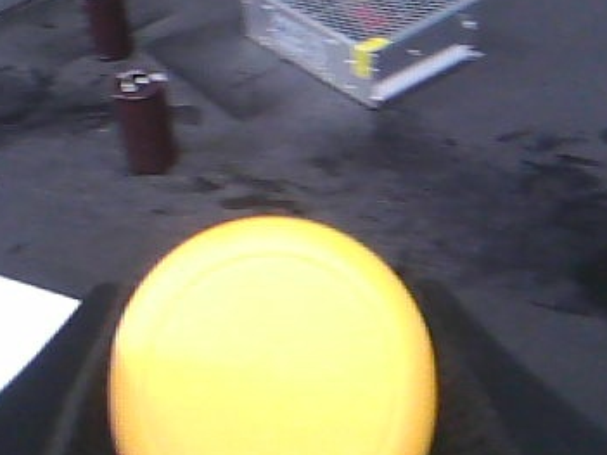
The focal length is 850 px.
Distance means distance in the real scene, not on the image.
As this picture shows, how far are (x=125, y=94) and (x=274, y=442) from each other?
36.9 cm

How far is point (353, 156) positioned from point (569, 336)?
156 mm

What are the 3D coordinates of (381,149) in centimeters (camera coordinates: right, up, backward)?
(4.4, 4.4, -48.5)

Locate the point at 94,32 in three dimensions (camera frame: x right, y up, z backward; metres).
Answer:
(-0.140, 0.131, -0.556)

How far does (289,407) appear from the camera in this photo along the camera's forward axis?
9.8 centimetres

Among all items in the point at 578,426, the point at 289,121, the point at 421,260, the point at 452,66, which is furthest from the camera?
the point at 452,66

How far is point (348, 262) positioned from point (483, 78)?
1.513ft

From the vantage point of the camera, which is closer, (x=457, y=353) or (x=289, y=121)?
(x=457, y=353)

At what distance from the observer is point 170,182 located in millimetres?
466

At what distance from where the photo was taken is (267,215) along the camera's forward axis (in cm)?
44.3

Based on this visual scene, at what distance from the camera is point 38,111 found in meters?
0.523

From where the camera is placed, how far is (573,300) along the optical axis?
0.396 metres

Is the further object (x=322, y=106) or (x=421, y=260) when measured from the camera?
(x=322, y=106)

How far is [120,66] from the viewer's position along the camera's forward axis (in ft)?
1.855

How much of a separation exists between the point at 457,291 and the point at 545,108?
0.550 feet

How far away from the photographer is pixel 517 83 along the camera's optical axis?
53.5 centimetres

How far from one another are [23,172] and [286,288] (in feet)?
1.344

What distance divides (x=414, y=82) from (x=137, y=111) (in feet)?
0.590

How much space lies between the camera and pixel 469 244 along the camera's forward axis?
1.392ft

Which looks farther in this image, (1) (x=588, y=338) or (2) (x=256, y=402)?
(1) (x=588, y=338)

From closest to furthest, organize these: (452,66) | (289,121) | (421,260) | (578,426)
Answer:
(578,426)
(421,260)
(289,121)
(452,66)

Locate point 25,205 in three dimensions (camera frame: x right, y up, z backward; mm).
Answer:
(-150, 12, -455)

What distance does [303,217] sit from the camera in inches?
17.35
